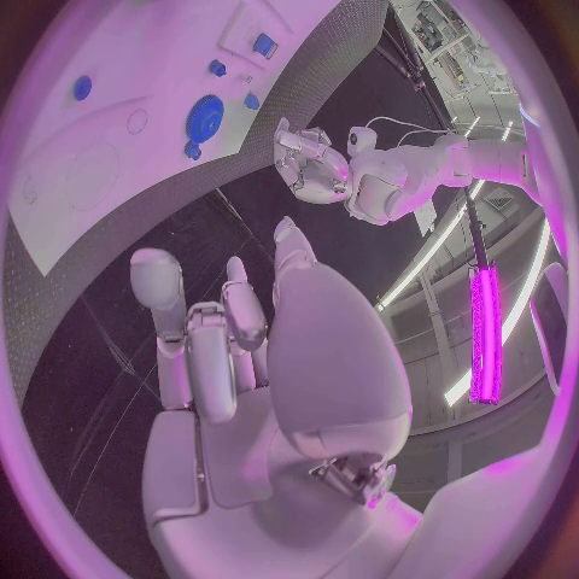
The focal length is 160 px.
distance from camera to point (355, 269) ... 107.7 cm
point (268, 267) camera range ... 107.3 cm
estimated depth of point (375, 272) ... 107.0 cm
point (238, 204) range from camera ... 97.6 cm
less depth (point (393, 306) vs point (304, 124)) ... Point (304, 124)
